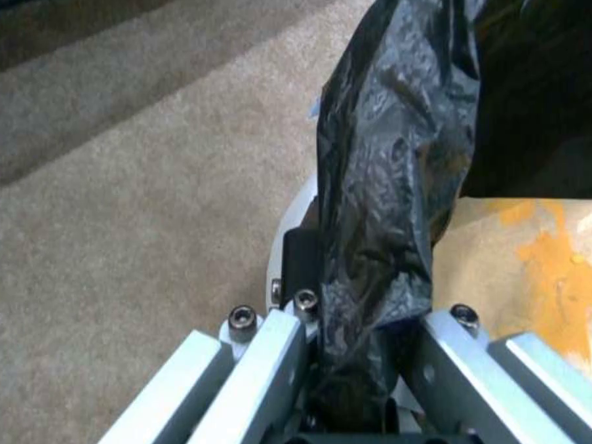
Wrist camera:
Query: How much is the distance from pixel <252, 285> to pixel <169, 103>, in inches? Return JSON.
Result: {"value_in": 9.6}
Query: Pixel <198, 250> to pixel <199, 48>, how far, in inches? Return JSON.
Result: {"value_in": 10.4}
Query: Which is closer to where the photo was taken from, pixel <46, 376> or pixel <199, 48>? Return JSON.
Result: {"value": "pixel <46, 376>"}
